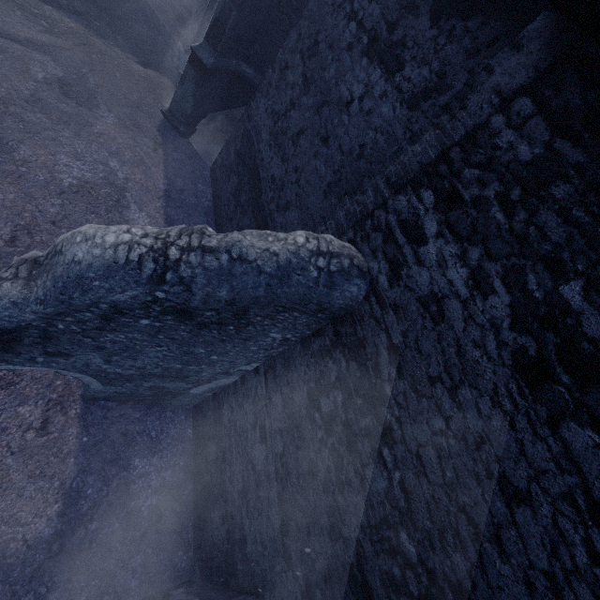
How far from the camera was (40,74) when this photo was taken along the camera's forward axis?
7.34 m

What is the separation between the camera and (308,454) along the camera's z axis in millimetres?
3371

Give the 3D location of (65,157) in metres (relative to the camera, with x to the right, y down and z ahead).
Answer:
(-5.28, -3.22, 6.75)

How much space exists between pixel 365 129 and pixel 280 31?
21.5 ft

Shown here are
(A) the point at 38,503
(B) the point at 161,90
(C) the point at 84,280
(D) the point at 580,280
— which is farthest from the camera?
(B) the point at 161,90

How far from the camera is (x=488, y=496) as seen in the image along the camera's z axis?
6.69ft

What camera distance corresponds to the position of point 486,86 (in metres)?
2.56

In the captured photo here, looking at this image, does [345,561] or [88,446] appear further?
[88,446]

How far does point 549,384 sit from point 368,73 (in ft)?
16.3

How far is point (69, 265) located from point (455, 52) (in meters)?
4.80

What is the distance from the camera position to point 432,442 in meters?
2.38

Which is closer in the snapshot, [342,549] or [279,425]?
[342,549]

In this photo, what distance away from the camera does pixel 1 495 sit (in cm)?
395

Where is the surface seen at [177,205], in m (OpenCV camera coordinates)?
(-3.34, -2.57, 8.20)

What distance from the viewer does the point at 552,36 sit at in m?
2.24

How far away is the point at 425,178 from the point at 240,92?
354 inches

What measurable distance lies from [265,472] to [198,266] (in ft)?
9.29

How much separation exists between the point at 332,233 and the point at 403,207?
978 millimetres

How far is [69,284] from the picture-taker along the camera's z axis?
2.62 meters

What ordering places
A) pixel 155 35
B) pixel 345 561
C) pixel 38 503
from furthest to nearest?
1. pixel 155 35
2. pixel 38 503
3. pixel 345 561

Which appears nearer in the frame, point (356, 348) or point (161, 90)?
point (356, 348)

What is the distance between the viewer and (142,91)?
9.44 metres

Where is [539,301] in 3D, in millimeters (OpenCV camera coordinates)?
(1611, 9, 2018)
